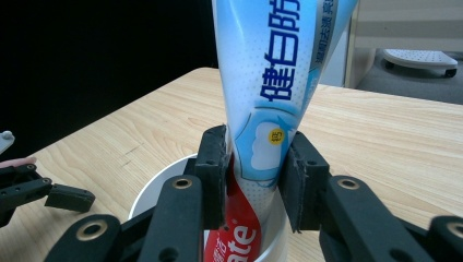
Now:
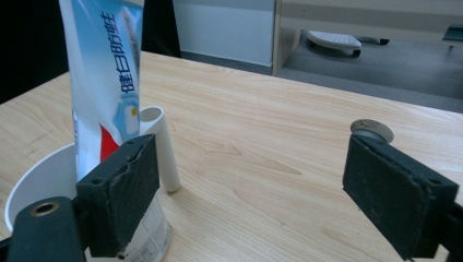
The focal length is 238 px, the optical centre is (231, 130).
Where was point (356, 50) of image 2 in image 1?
[450, 70]
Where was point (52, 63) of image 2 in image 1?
[136, 86]
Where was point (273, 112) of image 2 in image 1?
[391, 134]
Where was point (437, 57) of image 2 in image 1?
out of view
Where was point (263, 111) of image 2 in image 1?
[377, 132]
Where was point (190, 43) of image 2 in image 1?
hidden
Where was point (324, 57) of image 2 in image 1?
[406, 78]
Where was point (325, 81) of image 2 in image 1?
hidden
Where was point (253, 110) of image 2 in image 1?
[363, 131]
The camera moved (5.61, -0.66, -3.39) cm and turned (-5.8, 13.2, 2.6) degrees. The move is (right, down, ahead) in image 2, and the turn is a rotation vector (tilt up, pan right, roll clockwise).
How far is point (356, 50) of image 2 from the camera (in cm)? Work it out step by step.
In image 1: (450, 70)
Lens distortion: small
Without the rotation = (450, 70) rotated by (5.8, -13.2, -2.6) degrees = (367, 48)
Disparity in x = 367 − 356 = 11 px
Pixels from centre = 367 − 231 = 136 px
Depth = (focal length × move right − pixels from centre × move ahead) / disparity = (238 × 5.61 − 136 × (-3.39)) / 11 = (1335.18 − (-461.04)) / 11 = 1796.22 / 11 = 163.3 cm
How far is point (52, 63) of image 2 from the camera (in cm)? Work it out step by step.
In image 1: (136, 86)
Lens distortion: small
Without the rotation = (136, 86) rotated by (5.8, -13.2, -2.6) degrees = (58, 59)
Disparity in x = 58 − 52 = 6 px, too small to triangulate
Estimated depth ≈ 113.2 cm
